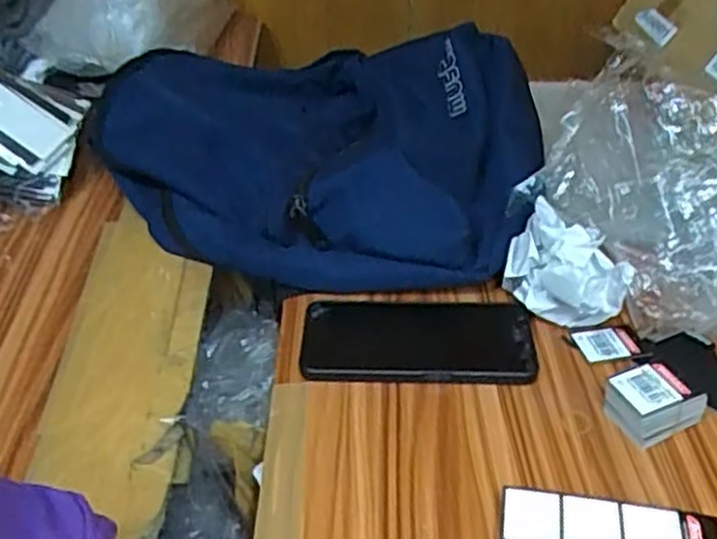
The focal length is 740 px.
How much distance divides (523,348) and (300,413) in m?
0.209

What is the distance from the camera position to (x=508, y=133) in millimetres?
682

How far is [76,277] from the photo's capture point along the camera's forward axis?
64.3cm

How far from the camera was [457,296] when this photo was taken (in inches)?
24.11

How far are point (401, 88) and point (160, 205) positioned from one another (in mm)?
266

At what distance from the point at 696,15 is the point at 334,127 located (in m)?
0.375

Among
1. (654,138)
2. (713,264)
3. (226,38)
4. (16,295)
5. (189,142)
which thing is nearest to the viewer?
(713,264)

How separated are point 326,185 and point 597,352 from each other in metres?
0.244

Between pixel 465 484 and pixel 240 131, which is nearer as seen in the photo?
pixel 465 484

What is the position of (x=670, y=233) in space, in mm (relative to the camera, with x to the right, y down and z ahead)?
(192, -22, 457)

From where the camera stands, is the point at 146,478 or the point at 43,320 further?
the point at 43,320

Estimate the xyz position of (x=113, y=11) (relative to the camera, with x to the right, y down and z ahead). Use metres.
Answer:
(-0.298, -0.314, 0.907)

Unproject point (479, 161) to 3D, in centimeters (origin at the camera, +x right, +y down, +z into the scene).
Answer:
(10.7, -9.6, 66.2)

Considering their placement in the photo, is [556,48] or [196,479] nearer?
[196,479]

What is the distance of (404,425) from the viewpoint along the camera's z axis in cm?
51.0

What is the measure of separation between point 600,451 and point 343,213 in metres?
0.262

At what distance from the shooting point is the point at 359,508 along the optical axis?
45.6cm

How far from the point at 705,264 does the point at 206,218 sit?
1.282 feet

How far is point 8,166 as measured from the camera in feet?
2.312

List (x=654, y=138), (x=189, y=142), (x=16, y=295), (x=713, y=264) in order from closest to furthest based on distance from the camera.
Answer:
(x=713, y=264), (x=654, y=138), (x=16, y=295), (x=189, y=142)

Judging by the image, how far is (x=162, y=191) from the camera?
0.667 meters

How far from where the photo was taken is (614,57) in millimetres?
586

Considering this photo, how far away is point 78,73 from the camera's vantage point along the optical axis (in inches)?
33.90
